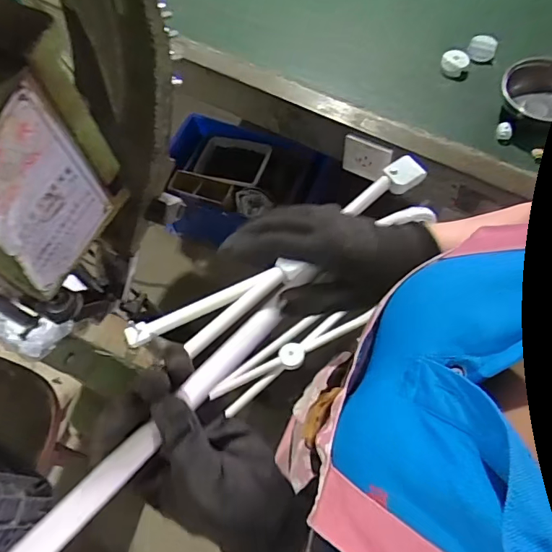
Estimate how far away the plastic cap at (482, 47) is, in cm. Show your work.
Opposite edges: (466, 49), (497, 48)
Actual span ≈ 5.5 cm
Apparent span = √((497 - 466)² + (49 - 48)²) = 31 px
Focal length ≈ 470 px
Depth = focal length · actual span / apparent span = 470 · 5.5 / 31 = 83.4 cm
